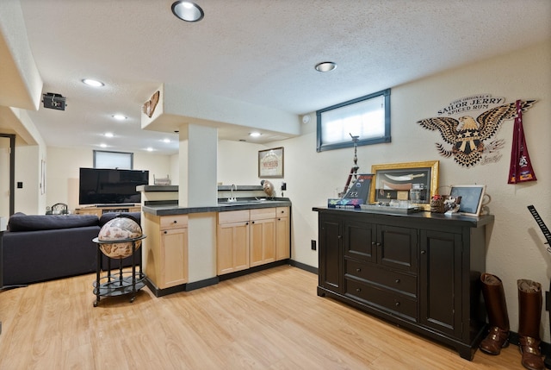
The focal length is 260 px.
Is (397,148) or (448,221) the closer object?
(448,221)

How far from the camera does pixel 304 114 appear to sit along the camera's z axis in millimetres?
3951

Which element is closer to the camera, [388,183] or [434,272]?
[434,272]

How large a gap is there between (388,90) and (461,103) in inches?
29.7

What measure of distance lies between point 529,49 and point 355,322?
2696mm

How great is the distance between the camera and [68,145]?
692 cm

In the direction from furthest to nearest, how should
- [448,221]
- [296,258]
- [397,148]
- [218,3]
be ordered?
1. [296,258]
2. [397,148]
3. [448,221]
4. [218,3]

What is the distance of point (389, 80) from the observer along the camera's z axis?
8.87 feet

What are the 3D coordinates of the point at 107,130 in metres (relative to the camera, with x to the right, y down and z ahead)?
(-3.36, -1.08, 5.14)

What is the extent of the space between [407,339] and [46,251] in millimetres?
4255

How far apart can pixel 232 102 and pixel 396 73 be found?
1.91 m

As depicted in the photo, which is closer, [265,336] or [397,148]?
[265,336]

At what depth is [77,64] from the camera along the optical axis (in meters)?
2.33

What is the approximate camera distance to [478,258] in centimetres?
207

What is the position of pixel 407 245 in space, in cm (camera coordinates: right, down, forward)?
(114, 52, 222)

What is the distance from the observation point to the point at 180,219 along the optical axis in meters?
3.06

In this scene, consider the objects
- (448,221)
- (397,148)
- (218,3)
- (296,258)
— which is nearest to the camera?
(218,3)

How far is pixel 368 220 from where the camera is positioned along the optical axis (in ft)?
8.13

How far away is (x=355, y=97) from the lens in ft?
10.5

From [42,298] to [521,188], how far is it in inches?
188

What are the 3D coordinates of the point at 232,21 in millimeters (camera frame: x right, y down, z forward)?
(-289, -1102, 1744)

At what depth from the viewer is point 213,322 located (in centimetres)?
237

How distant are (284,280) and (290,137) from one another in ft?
7.15
